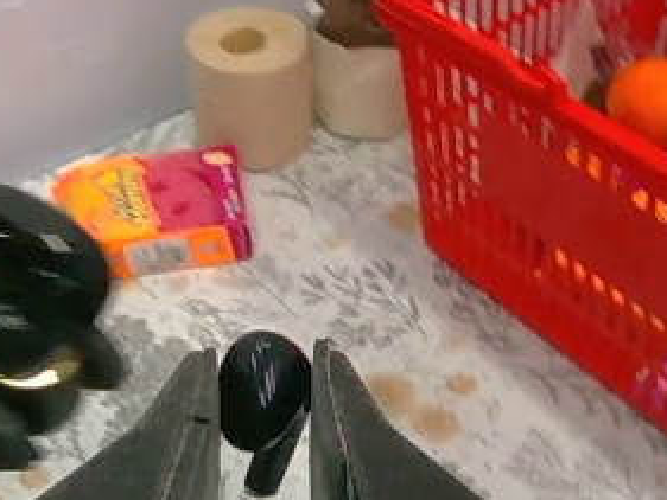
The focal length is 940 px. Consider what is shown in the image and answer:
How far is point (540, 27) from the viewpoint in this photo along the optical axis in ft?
2.36

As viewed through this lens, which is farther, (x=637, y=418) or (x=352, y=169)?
(x=352, y=169)

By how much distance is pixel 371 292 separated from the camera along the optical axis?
735 millimetres

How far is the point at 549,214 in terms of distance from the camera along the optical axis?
596 mm

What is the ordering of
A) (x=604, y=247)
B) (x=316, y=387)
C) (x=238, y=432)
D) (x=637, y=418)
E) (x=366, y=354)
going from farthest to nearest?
1. (x=366, y=354)
2. (x=637, y=418)
3. (x=604, y=247)
4. (x=238, y=432)
5. (x=316, y=387)

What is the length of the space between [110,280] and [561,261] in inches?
17.88

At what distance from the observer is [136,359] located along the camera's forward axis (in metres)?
0.69

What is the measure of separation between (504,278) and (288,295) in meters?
0.17

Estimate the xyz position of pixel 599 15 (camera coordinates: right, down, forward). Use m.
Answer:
(0.213, -0.190, 0.764)

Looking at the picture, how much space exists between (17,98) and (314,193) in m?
0.29

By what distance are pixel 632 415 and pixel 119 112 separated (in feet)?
1.84

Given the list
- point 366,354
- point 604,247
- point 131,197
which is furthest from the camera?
point 131,197

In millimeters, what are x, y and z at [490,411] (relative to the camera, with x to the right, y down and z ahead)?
(108, 112, 657)

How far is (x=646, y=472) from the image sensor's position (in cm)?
62.1

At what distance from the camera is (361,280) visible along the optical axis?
74.3cm

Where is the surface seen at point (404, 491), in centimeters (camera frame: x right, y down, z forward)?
(0.7, 2.3, 8.8)

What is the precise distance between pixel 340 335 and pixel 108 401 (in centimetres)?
17.8

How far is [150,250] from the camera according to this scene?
0.73 m

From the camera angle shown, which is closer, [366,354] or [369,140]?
[366,354]

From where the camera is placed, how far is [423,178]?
69.8 cm

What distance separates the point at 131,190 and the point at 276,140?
0.454 ft

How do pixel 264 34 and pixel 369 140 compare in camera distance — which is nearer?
pixel 264 34

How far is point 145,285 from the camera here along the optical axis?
29.32 inches
